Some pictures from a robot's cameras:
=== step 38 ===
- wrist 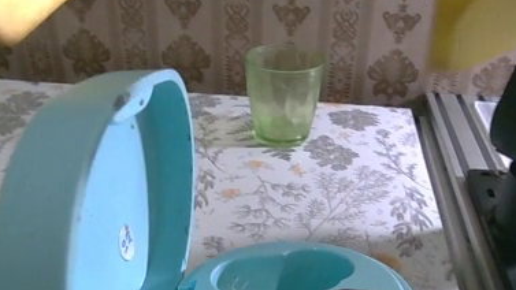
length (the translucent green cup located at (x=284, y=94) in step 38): 11.1 cm
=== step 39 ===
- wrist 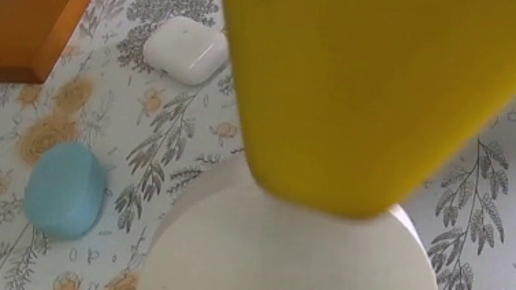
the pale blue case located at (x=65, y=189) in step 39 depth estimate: 30.9 cm
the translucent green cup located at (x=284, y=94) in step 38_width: 7.4 cm
